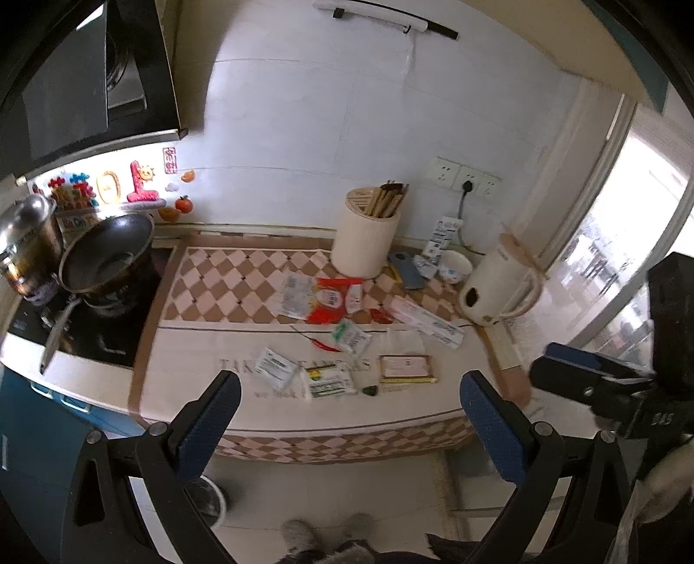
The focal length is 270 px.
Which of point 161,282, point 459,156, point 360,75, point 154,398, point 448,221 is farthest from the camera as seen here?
point 448,221

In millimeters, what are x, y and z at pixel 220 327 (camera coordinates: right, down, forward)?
(-269, 72, 505)

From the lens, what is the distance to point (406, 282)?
70.8cm

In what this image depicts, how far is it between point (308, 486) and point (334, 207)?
3.544 feet

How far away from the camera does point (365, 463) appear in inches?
39.40

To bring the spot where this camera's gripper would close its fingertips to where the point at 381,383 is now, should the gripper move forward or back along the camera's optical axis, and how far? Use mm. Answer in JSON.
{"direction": "forward", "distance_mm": 363}

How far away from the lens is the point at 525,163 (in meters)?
0.635

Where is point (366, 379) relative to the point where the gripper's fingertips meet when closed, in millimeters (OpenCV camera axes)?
(36, 134, 364)

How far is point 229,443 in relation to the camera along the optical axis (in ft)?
1.369

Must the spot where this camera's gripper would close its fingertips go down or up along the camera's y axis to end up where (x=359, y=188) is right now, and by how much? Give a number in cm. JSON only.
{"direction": "up", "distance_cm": 30.2}

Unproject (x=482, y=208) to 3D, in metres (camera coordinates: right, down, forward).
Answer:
(0.445, -0.283, 0.767)

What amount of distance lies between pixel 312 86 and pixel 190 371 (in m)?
0.660

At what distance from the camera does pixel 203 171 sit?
0.565m

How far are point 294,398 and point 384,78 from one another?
709 mm

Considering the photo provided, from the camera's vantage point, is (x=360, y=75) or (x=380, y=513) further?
(x=380, y=513)

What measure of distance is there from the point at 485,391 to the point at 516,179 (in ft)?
2.916

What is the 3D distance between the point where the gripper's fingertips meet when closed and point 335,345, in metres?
0.410

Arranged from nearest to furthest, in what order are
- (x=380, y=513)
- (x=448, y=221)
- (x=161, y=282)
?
(x=161, y=282), (x=448, y=221), (x=380, y=513)

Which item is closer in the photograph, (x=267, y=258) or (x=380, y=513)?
(x=267, y=258)

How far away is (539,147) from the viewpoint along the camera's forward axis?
581mm

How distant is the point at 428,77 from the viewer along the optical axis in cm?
45.3

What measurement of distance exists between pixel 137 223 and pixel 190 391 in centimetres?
44.7

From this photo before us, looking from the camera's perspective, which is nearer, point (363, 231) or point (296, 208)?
point (363, 231)

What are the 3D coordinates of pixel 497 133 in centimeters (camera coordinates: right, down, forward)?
(42.5, -45.5, 56.3)

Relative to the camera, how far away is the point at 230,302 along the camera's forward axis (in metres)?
0.552

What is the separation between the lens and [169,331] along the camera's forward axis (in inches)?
18.35

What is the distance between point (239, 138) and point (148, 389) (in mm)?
595
